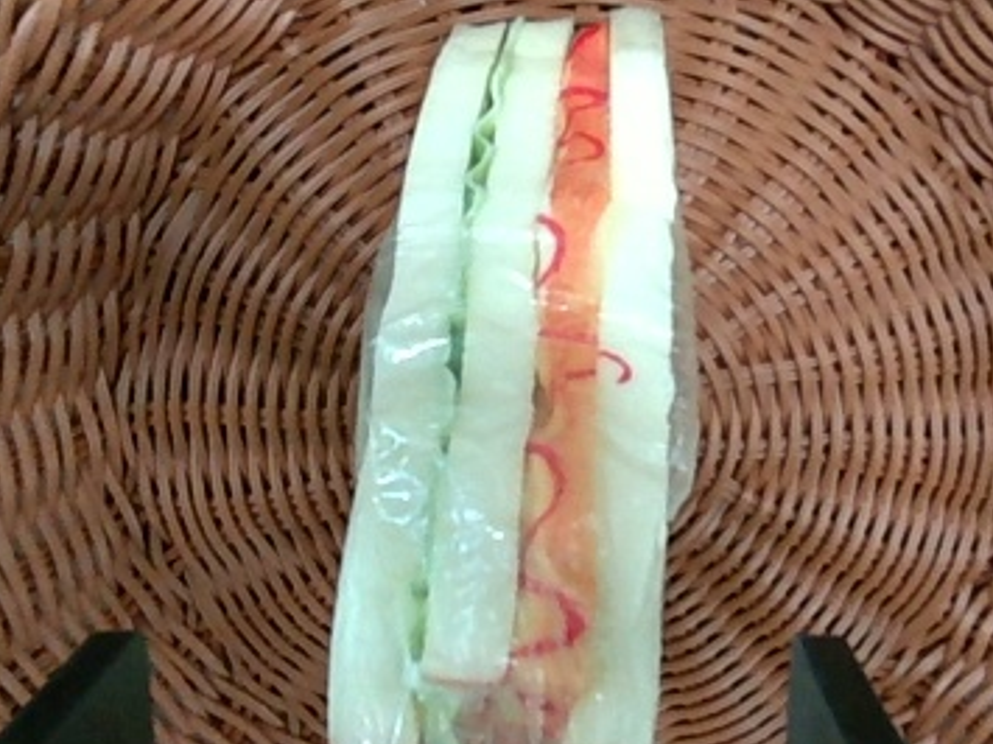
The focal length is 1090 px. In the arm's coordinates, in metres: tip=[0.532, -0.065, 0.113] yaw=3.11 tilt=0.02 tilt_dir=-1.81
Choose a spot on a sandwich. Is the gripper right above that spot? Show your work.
Sandwich: at (518, 432)
Spot straight below the gripper: (478, 652)
Gap right in the image: about 0.006 m
Gap up in the image: about 0.032 m
Image right, in the arm's axes = (cos(yaw), sin(yaw)) = (cos(3.11), sin(3.11)) = (-1.000, 0.032)
Image up, in the arm's axes = (-sin(yaw), cos(yaw)) = (-0.032, -1.000)
Move = gap right * image right + gap up * image up = 0.006 * (-1.000, 0.032) + 0.032 * (-0.032, -1.000) = (-0.007, -0.032) m
Target = tip + move = (0.532, -0.065) + (-0.007, -0.032) = (0.525, -0.097) m
Distance to move = sqrt((-0.007)^2 + (-0.032)^2) = 0.033 m
Lined up (within 0.02 m)? 0.033 >= 0.02, so no
